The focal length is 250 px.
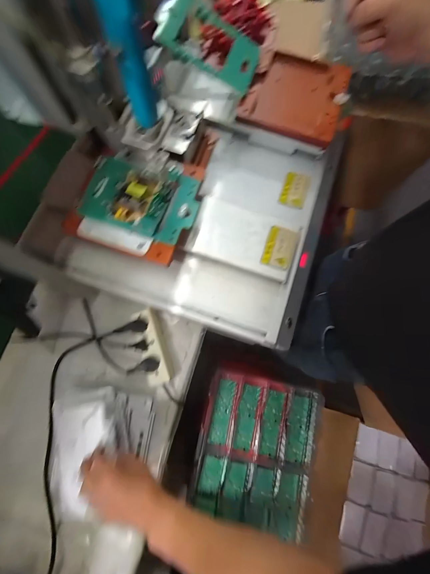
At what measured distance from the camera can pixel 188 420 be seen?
91.4 cm

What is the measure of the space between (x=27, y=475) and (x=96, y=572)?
241mm

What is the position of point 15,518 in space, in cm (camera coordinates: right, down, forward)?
(-41.5, 48.0, 52.0)

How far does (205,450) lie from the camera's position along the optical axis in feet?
2.595

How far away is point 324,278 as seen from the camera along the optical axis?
624 millimetres

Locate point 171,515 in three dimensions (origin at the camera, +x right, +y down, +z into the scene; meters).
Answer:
(-0.060, 0.312, 0.343)

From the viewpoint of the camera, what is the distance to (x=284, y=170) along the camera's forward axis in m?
0.552

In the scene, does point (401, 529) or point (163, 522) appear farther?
point (401, 529)

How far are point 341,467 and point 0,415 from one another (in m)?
0.980

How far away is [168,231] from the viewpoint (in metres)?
0.433

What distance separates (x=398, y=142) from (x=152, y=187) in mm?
695

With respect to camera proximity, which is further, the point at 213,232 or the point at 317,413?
the point at 317,413

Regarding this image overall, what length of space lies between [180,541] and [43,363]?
0.475 metres

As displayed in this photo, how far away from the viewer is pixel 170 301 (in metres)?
0.476

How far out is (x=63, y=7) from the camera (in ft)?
0.640

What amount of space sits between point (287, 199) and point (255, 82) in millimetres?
248

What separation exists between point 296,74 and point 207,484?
1.100 m

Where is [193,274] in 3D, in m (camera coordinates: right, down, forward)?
(-0.041, -0.024, 0.480)

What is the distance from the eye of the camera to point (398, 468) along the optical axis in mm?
980

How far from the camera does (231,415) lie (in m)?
0.823

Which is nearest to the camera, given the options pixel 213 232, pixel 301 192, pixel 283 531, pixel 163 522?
pixel 163 522

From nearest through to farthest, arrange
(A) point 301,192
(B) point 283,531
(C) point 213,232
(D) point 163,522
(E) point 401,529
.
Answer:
(D) point 163,522, (C) point 213,232, (A) point 301,192, (B) point 283,531, (E) point 401,529

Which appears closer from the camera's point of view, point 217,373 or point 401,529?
point 217,373
